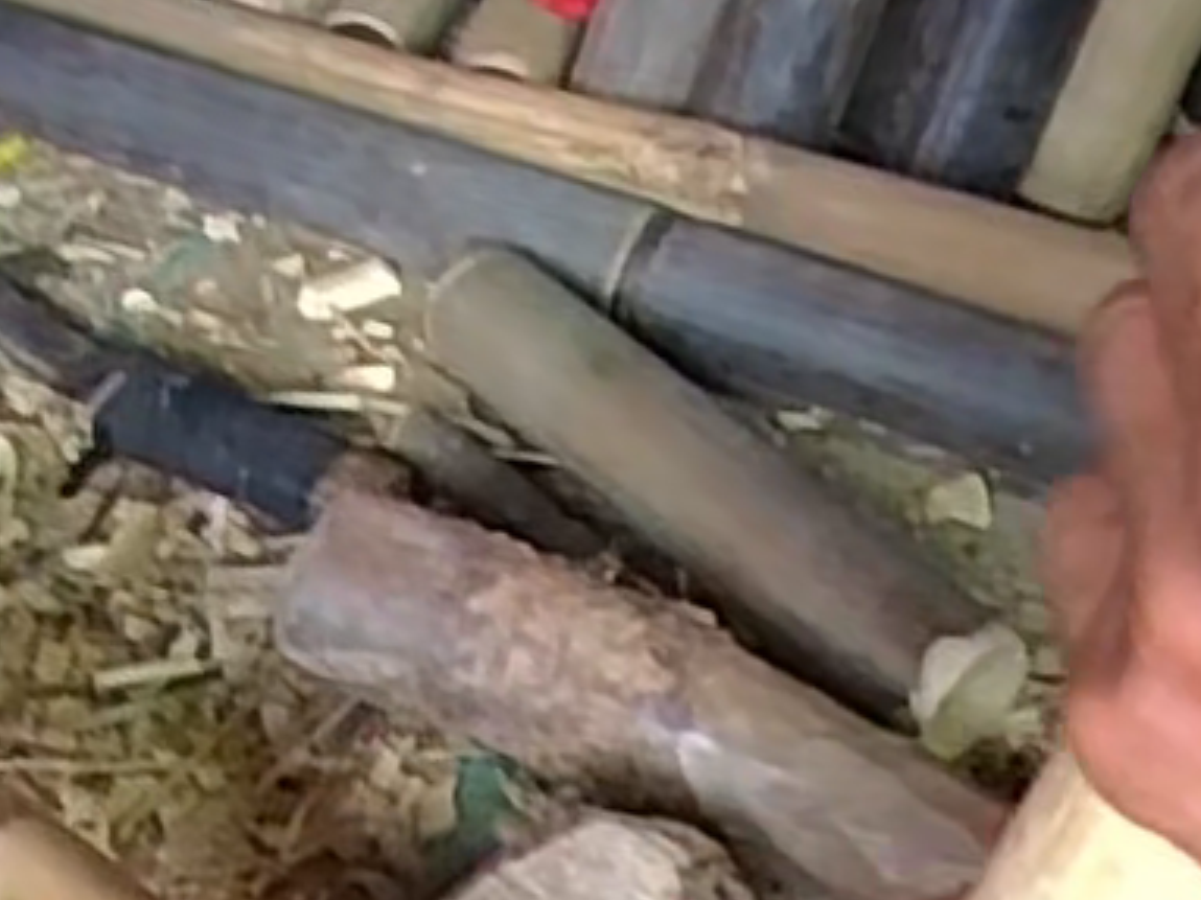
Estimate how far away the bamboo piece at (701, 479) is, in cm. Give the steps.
Edges: (429, 287), (929, 654)
Physical span ≈ 22.9 cm
Span in the image = √((929 - 429)² + (654 - 287)²) = 620 px
Focal length ≈ 1930 px
Depth = focal length × physical span / span in the image = 1930 × 22.9 / 620 = 71.3 cm
